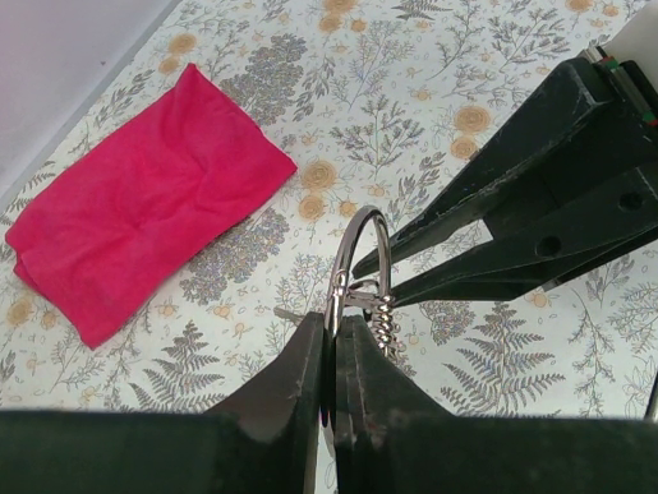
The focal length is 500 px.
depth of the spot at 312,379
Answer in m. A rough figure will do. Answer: 0.09 m
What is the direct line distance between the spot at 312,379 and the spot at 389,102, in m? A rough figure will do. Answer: 0.53 m
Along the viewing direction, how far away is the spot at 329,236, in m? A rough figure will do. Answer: 0.51 m
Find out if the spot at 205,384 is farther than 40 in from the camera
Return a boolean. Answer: false
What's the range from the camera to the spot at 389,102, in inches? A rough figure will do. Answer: 23 in
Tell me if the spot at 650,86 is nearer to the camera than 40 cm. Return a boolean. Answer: true
